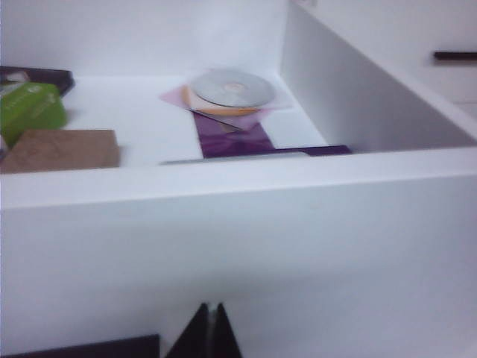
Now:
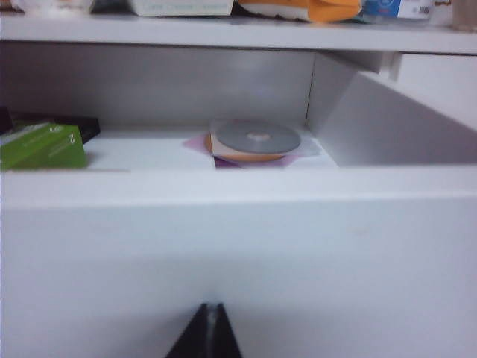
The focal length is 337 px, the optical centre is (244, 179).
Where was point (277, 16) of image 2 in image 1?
out of view
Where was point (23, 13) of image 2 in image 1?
out of view
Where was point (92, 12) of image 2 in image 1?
out of view
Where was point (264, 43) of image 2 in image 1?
out of view
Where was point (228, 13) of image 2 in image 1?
out of view
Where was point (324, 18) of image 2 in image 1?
out of view
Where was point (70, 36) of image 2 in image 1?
out of view
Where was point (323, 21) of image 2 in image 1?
out of view
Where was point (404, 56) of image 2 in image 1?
out of view
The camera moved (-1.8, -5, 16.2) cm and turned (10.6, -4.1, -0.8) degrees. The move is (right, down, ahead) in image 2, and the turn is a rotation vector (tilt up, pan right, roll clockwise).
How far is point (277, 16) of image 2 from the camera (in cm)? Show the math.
Match in image 1: out of view, so can't triangulate
Depth ≈ 44.3 cm
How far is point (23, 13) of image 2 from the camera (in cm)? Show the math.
Match in image 1: out of view, so can't triangulate
Depth ≈ 34.3 cm
